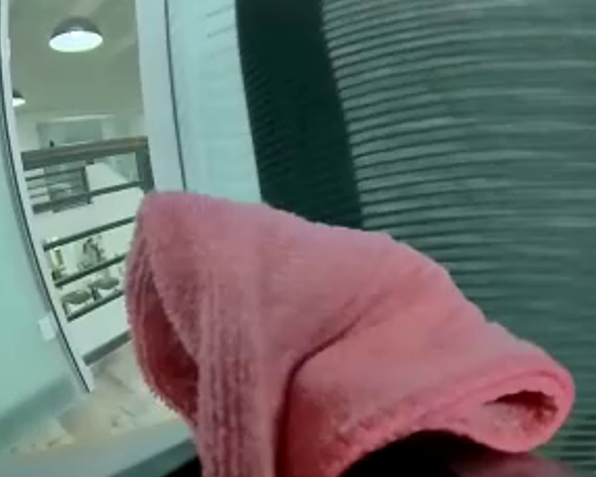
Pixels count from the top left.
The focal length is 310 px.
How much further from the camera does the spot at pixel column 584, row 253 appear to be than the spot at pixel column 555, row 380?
about 46mm
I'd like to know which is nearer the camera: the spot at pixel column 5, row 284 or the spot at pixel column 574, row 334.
the spot at pixel column 574, row 334
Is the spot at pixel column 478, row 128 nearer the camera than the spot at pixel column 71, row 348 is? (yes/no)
yes
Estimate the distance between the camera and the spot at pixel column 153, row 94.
about 329mm
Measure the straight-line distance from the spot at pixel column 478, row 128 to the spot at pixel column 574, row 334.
about 100mm
